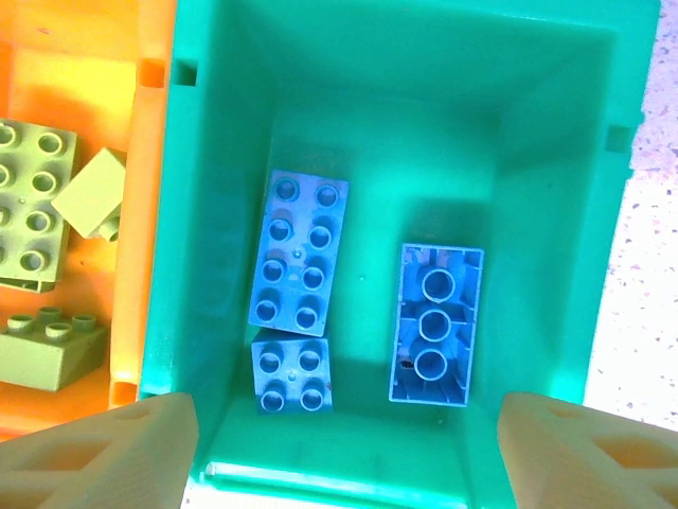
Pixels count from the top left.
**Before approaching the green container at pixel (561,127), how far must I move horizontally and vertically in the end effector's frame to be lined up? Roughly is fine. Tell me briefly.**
Shift 6 centimeters to the right and 5 centimeters up.

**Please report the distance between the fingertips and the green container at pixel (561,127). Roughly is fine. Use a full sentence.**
The green container at pixel (561,127) lies roughly 10 centimeters from the fingertips.

